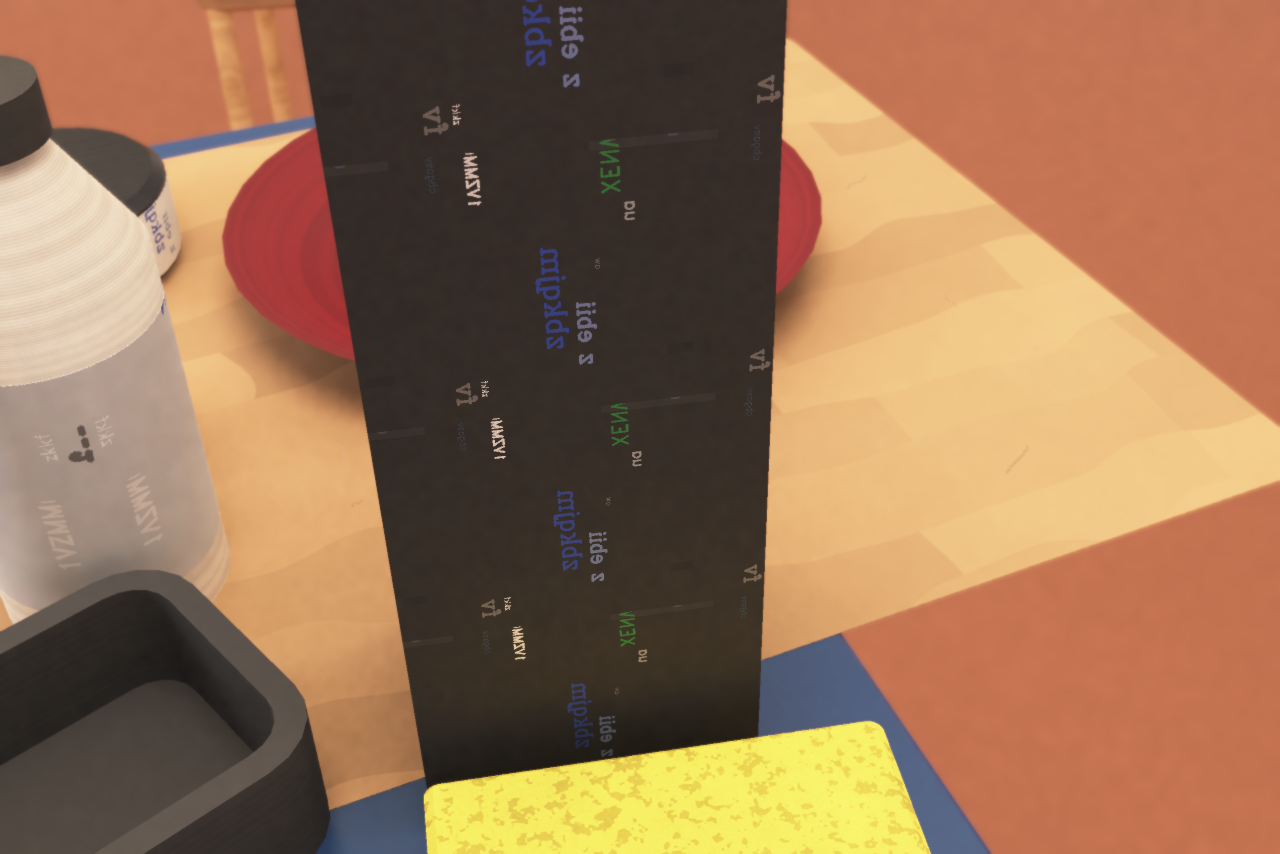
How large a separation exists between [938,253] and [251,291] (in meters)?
0.23

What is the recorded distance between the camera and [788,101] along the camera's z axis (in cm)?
62.9

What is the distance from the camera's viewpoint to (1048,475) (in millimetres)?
439

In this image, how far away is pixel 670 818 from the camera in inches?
12.06

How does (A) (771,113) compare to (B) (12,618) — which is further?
(B) (12,618)

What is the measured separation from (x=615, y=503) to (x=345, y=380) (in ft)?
0.69

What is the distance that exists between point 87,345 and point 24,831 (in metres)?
0.11

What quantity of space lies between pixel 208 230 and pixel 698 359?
1.091 feet

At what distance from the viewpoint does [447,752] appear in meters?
0.33

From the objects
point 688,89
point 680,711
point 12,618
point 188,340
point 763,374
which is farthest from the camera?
point 188,340

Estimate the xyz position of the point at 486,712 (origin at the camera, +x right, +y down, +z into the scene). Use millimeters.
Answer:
(-33, 60, 324)

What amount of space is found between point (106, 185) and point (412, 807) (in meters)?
0.27

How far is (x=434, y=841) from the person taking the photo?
0.30 meters

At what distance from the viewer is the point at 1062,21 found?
276.8cm

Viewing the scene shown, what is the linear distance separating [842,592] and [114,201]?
205 millimetres

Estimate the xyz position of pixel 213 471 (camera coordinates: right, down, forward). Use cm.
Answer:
(-12.5, 1.3, 44.8)

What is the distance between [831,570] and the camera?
410 mm

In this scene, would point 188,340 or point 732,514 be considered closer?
point 732,514

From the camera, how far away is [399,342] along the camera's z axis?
264 millimetres

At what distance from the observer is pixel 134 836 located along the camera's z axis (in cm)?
30.5

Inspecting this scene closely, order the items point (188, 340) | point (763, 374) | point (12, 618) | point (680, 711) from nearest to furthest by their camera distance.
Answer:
point (763, 374) → point (680, 711) → point (12, 618) → point (188, 340)

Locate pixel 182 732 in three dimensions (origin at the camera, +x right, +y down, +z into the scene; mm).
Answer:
(-110, 73, 366)
